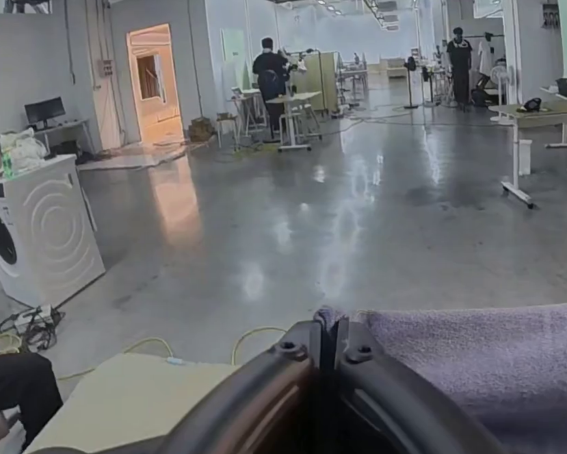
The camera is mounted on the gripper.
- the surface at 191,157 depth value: 588 centimeters
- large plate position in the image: not visible
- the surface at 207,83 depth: 652 centimeters
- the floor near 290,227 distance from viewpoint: 304 centimeters
